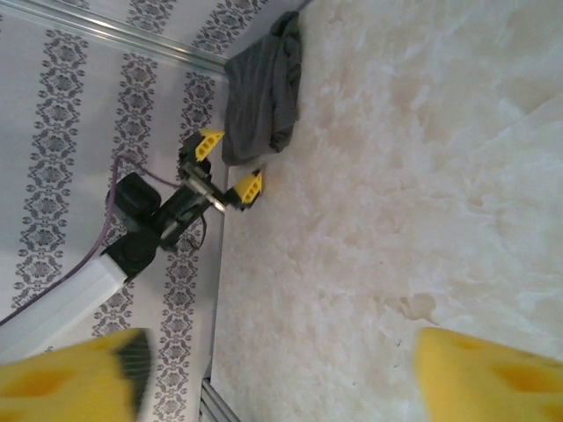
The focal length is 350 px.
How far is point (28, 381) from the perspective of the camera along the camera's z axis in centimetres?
6.7

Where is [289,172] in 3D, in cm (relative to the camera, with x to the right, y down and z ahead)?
(1.3, -6.6, 54.5)

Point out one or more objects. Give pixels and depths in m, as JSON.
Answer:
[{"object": "t-shirt", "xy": [264, 97], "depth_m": 0.549}]

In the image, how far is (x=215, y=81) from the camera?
0.82 m

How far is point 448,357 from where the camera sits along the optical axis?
0.07 m

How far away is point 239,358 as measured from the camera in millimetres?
638

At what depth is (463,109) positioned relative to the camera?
30.1cm

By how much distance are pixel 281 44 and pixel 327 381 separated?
481 mm

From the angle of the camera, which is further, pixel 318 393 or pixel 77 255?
pixel 77 255

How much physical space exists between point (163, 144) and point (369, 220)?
540 millimetres

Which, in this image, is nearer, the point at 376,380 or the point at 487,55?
the point at 487,55

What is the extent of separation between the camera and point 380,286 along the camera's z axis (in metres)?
0.36

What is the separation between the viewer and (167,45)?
2.428 ft

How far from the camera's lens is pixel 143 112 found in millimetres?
739

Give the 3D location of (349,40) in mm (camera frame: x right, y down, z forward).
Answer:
(89, -228, 448)

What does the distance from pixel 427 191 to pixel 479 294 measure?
4.03 inches

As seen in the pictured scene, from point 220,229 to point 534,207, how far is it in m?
0.66

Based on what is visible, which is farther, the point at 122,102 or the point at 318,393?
the point at 122,102
